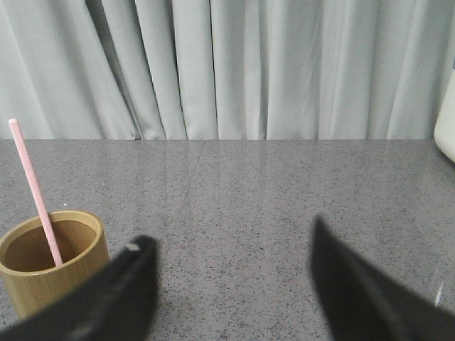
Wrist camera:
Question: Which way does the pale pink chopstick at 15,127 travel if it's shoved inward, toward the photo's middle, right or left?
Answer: right

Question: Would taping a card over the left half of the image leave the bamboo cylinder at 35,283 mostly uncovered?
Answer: no

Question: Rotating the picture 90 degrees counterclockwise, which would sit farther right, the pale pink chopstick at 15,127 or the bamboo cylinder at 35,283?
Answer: the bamboo cylinder

